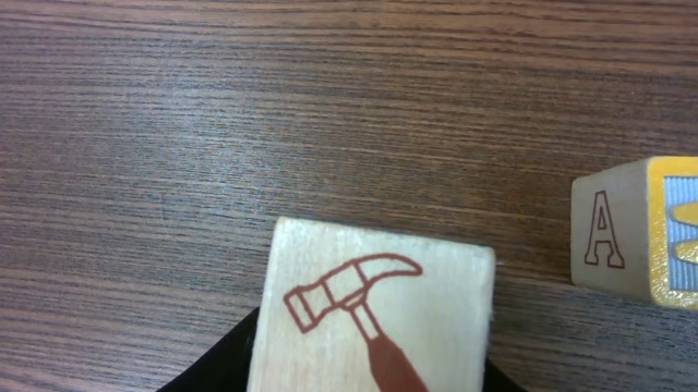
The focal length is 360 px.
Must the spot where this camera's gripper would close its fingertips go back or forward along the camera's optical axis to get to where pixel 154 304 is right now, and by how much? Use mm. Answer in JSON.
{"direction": "forward", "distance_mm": 18}

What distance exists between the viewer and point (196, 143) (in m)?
0.118

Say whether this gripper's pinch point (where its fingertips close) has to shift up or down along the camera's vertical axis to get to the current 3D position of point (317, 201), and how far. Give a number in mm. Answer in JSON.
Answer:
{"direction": "up", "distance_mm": 33}

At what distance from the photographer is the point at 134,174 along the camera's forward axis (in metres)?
0.120

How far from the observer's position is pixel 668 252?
2.73 inches

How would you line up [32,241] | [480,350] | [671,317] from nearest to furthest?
[480,350] < [671,317] < [32,241]

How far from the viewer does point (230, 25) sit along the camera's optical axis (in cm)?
12.3

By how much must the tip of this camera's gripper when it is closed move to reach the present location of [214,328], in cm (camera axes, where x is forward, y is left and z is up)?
(1.4, 4.0, -0.7)

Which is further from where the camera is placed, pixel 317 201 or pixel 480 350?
pixel 317 201

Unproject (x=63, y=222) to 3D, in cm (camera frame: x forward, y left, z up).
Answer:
(12.1, 9.7, -1.0)

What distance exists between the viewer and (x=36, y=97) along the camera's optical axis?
0.130 m

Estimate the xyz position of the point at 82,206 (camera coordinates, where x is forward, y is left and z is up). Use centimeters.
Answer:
(12.1, 9.1, -0.4)

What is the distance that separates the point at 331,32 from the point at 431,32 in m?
0.033

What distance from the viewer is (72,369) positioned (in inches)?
4.47

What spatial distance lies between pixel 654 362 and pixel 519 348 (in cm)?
3.4

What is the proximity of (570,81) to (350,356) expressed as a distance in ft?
0.333

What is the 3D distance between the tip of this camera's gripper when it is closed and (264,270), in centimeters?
3.1

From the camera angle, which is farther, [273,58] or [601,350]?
[273,58]

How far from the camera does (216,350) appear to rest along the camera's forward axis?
68mm

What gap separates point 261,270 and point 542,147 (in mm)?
92

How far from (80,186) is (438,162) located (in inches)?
4.79

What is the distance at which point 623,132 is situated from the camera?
101 millimetres

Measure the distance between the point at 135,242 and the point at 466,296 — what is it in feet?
0.347

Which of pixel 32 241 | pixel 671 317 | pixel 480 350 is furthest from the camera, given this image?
pixel 32 241

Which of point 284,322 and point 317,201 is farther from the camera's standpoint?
point 317,201

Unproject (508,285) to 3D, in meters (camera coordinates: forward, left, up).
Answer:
(0.100, -0.046, -0.026)

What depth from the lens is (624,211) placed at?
0.252ft
